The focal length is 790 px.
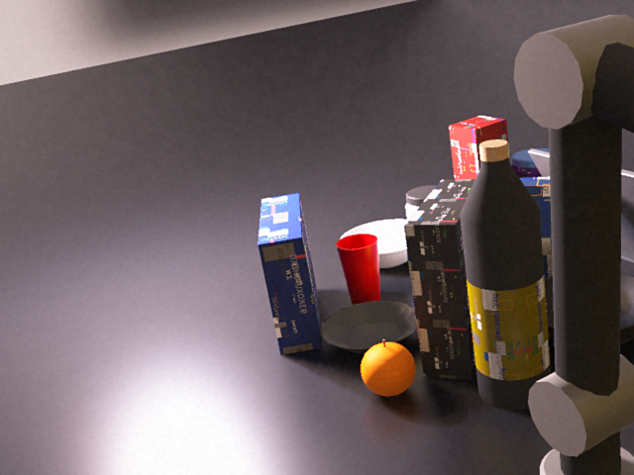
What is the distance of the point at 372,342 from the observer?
3.677ft

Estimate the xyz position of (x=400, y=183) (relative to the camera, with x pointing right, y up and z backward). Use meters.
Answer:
(0.192, 0.124, -1.808)

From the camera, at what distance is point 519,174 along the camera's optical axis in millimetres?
1357

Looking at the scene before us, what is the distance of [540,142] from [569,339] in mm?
1344

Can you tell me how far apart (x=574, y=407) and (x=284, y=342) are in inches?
20.73

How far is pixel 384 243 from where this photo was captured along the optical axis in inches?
57.03

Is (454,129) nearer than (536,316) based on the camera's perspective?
No

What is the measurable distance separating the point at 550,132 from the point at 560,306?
0.15m

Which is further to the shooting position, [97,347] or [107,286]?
[107,286]

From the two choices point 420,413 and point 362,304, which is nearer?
point 420,413

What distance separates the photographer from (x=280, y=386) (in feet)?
3.48

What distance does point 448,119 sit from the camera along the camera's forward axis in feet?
7.60

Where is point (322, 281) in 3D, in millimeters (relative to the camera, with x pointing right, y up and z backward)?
(9, -76, -1362)

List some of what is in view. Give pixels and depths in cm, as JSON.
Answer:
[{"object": "plate", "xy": [369, 325], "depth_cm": 117.4}, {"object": "box", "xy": [289, 274], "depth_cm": 109.9}]

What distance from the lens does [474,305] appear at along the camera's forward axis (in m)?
0.90

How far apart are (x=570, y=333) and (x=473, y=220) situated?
0.21 metres

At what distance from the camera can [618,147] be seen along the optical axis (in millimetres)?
611

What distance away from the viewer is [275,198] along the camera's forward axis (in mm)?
1267
